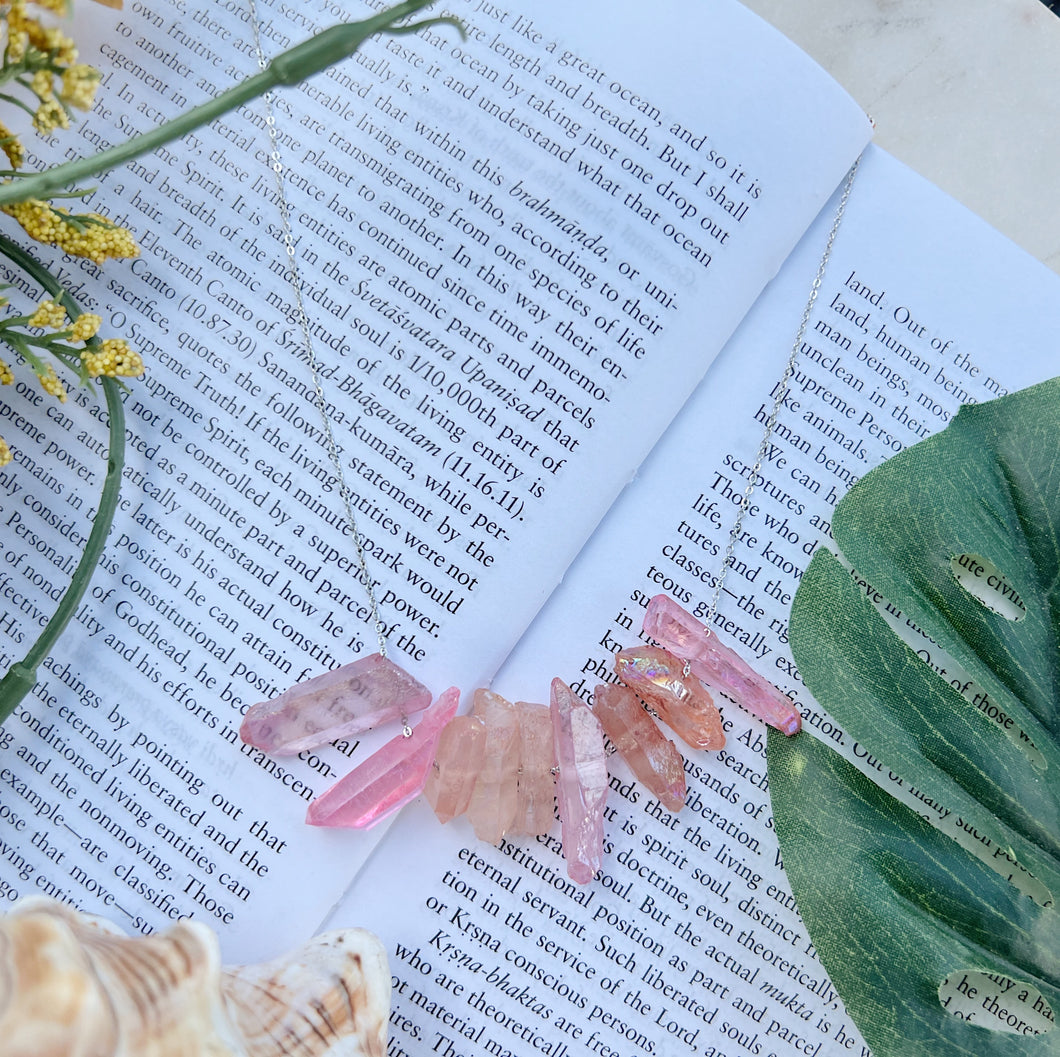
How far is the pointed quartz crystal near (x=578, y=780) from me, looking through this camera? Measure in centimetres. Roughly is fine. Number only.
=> 20
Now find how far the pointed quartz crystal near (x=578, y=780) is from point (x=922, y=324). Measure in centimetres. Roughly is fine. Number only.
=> 8
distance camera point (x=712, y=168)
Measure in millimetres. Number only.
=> 214
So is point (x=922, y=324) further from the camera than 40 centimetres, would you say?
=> No.
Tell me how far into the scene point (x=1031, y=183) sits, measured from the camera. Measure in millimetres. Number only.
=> 222
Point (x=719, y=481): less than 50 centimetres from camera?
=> Yes.
